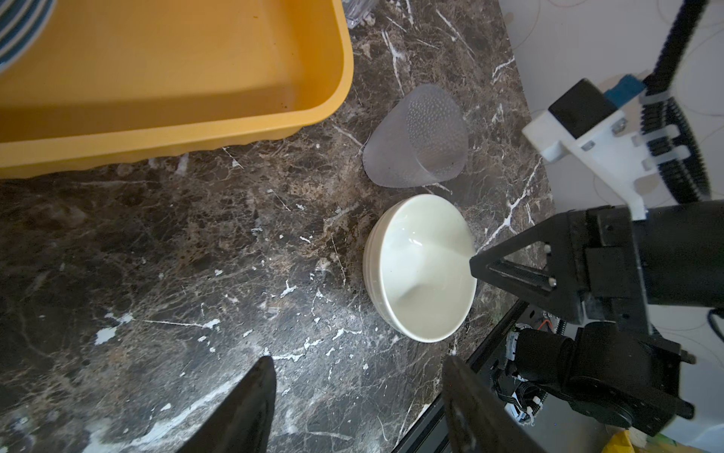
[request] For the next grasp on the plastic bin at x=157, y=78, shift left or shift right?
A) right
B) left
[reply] B
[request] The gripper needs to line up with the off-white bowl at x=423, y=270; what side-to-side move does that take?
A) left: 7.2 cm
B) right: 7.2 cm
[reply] B
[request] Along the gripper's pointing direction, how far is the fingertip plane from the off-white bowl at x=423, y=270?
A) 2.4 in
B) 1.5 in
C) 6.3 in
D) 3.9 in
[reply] C
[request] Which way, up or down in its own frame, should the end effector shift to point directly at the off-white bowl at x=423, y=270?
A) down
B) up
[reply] A
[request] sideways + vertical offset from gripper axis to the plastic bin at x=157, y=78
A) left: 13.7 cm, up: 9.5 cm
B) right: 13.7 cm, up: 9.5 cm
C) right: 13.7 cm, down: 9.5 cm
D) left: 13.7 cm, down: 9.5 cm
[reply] A
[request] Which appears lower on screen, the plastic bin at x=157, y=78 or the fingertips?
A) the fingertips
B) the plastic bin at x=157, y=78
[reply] A
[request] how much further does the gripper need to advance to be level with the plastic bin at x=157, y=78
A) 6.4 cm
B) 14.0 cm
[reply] B
